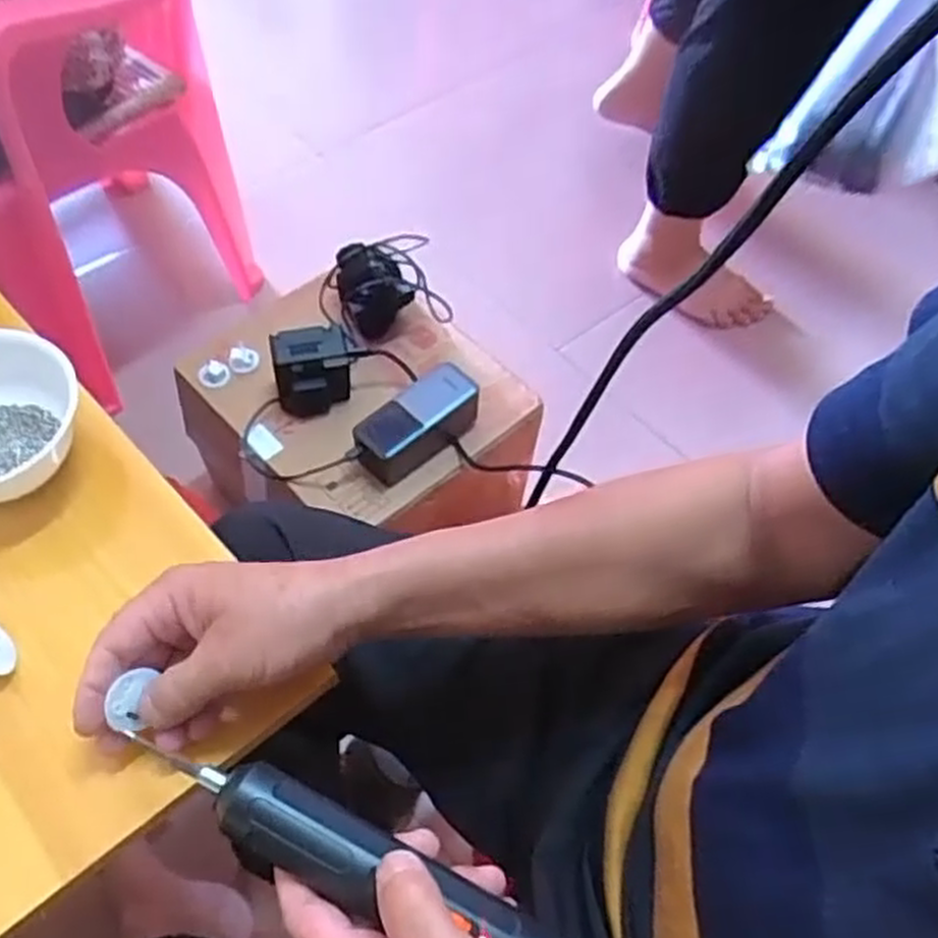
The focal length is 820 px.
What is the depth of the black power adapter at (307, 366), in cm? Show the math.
Edges: (311, 326), (311, 418)
Physical span ≈ 9.5 cm
Span in pixels = 418 - 326 = 92 px
Distance from the camera = focal length · physical span / span in pixels = 820 · 9.5 / 92 = 84.7 cm
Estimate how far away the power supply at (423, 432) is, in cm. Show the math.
Edges: (361, 465), (475, 381)
Physical span ≈ 14.3 cm
Span in pixels = √((475 - 361)² + (465 - 381)²) = 142 px
Distance from the camera = focal length · physical span / span in pixels = 820 · 14.3 / 142 = 82.6 cm
